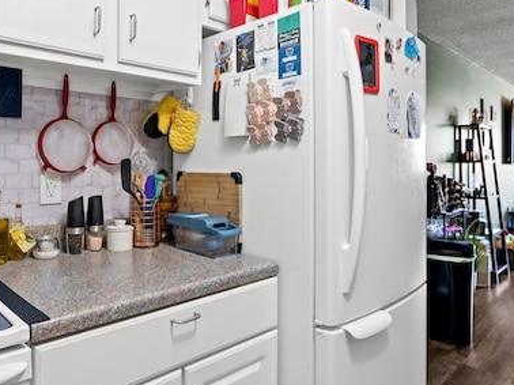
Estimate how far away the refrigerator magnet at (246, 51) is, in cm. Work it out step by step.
Edge pixels: (245, 31), (245, 71)
True span ≈ 14.1 cm
Apparent span = 71 − 31 = 40 px
Focal length ≈ 440 px
Distance from the camera = focal length × true span ÷ apparent span = 440 × 14.1 ÷ 40 = 155.1 cm
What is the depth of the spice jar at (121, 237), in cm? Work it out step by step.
Edge pixels: (119, 219), (119, 252)
True span ≈ 12.2 cm
Apparent span = 252 − 219 = 33 px
Distance from the camera = focal length × true span ÷ apparent span = 440 × 12.2 ÷ 33 = 162.7 cm
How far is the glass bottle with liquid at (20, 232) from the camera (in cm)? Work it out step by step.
Edge pixels: (20, 203), (19, 259)
True span ≈ 18.5 cm
Apparent span = √((20 − 19)² + (259 − 203)²) = 56 px
Distance from the camera = focal length × true span ÷ apparent span = 440 × 18.5 ÷ 56 = 145.4 cm
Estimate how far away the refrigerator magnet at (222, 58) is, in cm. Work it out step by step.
Edge pixels: (223, 40), (224, 73)
True span ≈ 12.6 cm
Apparent span = √((224 − 223)² + (73 − 40)²) = 33 px
Distance from the camera = focal length × true span ÷ apparent span = 440 × 12.6 ÷ 33 = 168.0 cm
